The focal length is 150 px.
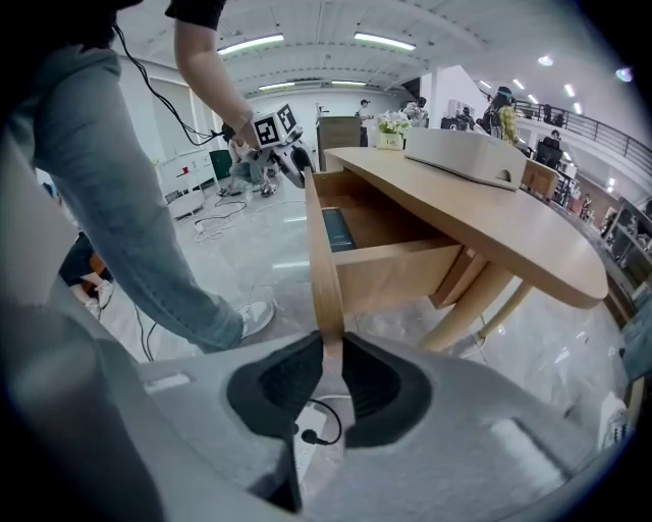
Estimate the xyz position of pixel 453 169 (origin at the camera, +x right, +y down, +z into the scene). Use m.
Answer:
(0.249, -0.173, 0.235)

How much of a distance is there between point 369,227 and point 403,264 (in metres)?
0.153

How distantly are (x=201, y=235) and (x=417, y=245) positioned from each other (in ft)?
4.856

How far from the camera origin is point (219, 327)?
362mm

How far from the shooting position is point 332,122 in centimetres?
145.1

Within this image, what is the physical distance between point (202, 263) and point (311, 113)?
5712 mm

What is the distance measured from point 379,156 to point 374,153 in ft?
0.376

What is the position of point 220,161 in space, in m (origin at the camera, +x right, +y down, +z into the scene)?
(-2.480, -2.145, 2.747)

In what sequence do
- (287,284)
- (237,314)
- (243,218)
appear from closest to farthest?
(237,314), (287,284), (243,218)

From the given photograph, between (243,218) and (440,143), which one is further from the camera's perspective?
(243,218)

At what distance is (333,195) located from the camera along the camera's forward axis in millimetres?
397

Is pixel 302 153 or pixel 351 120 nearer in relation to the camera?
pixel 302 153

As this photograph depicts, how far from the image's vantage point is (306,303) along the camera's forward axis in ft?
1.876

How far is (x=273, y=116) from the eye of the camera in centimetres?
22.8

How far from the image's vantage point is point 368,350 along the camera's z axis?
78 millimetres

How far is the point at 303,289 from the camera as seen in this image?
625 millimetres

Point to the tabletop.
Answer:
(479, 215)

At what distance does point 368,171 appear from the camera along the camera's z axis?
0.213 m
